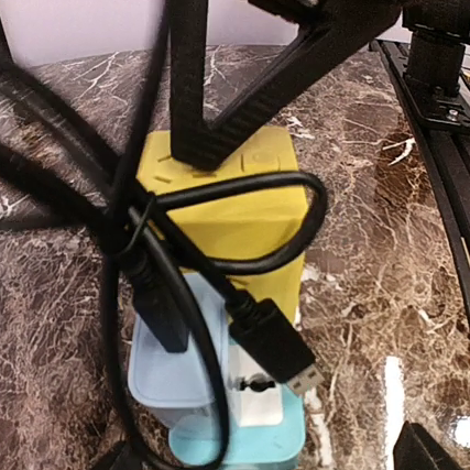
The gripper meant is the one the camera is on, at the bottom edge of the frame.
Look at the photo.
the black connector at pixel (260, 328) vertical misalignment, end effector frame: up by 0.03 m
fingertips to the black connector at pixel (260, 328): 0.04 m
